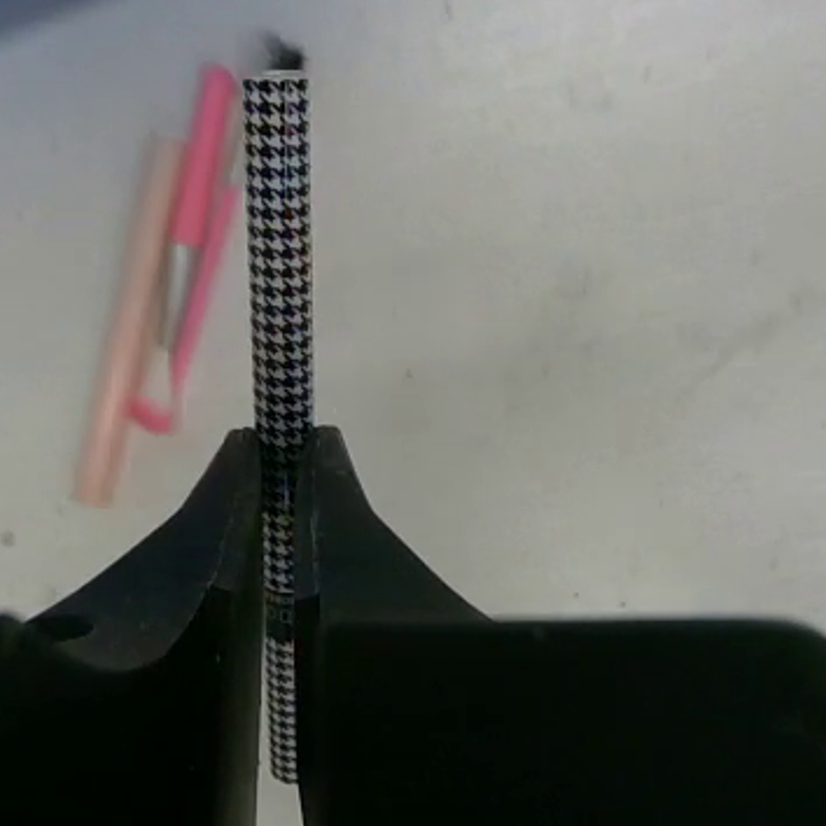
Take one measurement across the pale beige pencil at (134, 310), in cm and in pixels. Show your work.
True span ~ 13.0 cm
Endpoints: (91, 505), (173, 140)
Span in pixels = sqrt((173 - 91)**2 + (505 - 140)**2) = 374 px
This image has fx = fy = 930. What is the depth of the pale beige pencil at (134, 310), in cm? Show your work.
Depth = focal length * true span / span in pixels = 930 * 13.0 / 374 = 32.3 cm
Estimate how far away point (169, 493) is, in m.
0.322
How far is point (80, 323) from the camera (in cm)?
32.0
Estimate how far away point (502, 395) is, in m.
0.297
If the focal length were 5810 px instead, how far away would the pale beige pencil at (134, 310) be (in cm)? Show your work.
Depth = focal length * true span / span in pixels = 5810 * 13.0 / 374 = 202.0 cm
